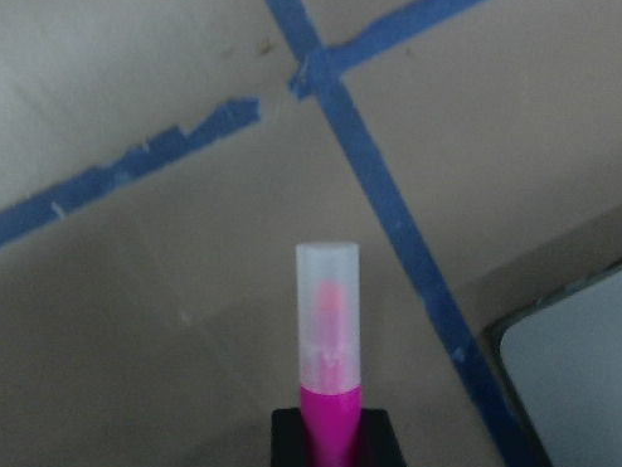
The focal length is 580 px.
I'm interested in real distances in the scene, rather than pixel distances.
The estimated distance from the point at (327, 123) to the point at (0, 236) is 10.6cm.
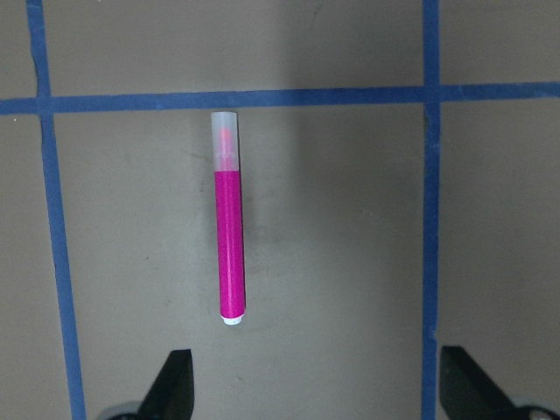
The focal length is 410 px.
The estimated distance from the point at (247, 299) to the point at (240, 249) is 3.7cm.
